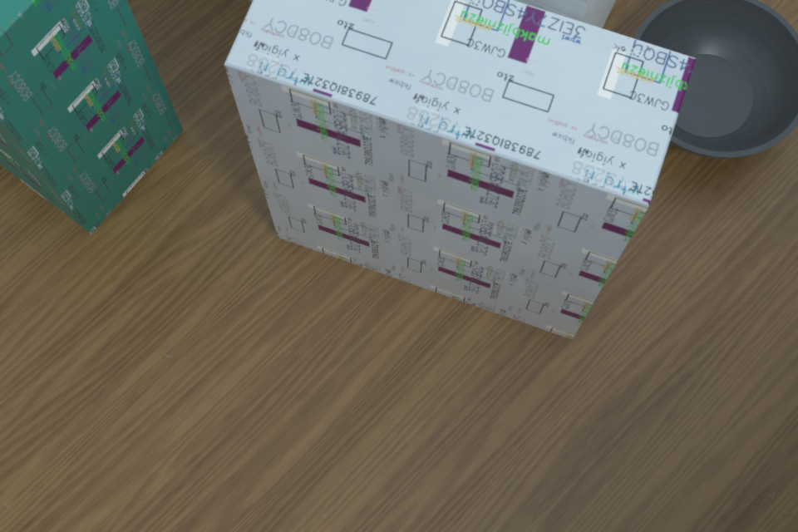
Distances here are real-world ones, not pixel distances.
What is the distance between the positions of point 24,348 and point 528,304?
25.5cm

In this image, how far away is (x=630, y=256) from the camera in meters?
0.615

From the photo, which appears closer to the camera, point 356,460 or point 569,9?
point 569,9

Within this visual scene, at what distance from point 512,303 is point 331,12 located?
0.199 m

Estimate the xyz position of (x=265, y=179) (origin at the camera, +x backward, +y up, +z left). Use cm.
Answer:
(-53.6, 3.9, 6.0)

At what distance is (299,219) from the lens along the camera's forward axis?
0.574 m

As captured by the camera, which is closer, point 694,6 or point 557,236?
point 557,236

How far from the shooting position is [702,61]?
2.110 feet

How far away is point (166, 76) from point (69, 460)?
21.2 centimetres

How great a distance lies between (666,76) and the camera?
427 mm

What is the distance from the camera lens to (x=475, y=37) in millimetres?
432

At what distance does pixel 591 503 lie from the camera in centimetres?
57.7

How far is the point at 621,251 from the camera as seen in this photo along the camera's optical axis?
1.519 feet

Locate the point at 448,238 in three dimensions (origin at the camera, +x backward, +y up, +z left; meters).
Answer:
(-0.522, 0.012, -0.022)

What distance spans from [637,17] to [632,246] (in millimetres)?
133

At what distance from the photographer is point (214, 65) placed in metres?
0.648

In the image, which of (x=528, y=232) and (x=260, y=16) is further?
(x=528, y=232)
